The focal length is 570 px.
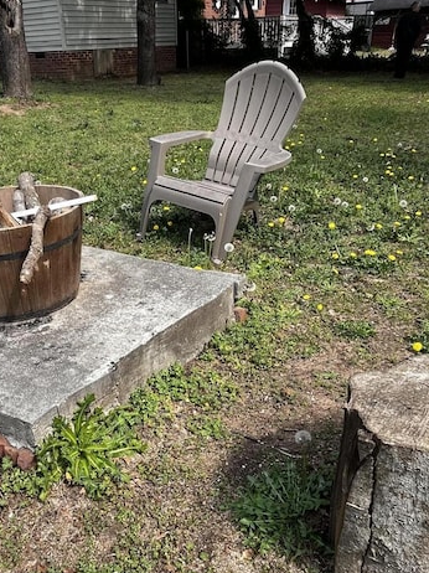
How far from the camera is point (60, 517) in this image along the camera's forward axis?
5.78ft

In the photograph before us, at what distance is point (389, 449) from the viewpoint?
126 centimetres

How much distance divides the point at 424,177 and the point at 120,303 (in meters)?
3.77

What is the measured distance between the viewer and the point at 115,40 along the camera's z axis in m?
16.3

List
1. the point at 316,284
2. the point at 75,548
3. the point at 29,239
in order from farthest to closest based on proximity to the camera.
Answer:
the point at 316,284
the point at 29,239
the point at 75,548

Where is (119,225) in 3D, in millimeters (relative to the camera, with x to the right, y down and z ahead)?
(-732, -453, 4355)

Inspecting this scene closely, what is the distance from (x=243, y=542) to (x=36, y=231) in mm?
1396

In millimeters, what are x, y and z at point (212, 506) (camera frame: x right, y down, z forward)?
(-6, 744, 1840)

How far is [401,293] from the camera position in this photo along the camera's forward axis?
341cm

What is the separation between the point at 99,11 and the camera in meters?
15.6

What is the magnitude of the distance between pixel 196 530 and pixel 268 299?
1.76m

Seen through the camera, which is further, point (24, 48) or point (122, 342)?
point (24, 48)

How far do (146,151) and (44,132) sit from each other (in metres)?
2.16

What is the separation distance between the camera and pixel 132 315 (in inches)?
102

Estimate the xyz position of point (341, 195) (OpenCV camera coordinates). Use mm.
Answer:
(1042, -733, 4996)

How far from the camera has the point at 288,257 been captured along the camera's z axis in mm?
3886

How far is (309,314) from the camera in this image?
10.4ft

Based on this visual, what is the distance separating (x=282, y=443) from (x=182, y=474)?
417 mm

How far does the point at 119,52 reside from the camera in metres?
16.2

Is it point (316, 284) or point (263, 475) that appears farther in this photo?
point (316, 284)

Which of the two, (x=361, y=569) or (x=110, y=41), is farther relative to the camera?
(x=110, y=41)

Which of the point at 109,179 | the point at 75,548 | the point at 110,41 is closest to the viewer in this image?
the point at 75,548

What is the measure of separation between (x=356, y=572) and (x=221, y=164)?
321 centimetres
